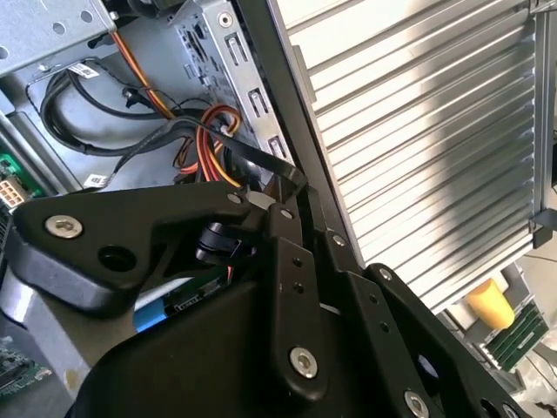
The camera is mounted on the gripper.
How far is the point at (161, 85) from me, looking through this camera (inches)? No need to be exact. 11 inches.
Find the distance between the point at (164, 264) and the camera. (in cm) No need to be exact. 10 centimeters.
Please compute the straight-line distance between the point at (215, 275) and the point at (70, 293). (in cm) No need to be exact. 13 centimeters.
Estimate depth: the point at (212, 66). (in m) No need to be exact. 0.22 meters.
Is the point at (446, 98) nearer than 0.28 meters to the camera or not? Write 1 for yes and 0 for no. 0
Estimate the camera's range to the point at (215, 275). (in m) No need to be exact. 0.19 meters.
